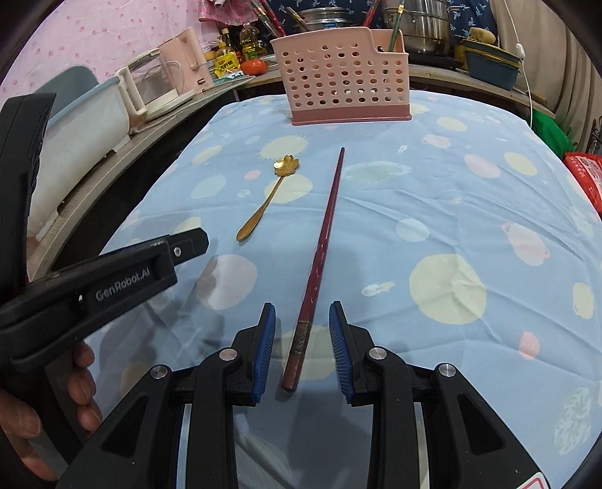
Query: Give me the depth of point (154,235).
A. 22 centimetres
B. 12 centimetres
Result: A.
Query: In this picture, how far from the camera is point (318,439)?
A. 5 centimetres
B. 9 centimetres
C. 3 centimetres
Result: B.
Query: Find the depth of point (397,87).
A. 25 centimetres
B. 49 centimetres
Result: A.
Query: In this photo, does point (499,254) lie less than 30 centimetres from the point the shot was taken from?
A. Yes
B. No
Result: A.
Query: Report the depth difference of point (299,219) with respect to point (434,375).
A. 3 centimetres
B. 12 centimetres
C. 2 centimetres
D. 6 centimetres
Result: B.
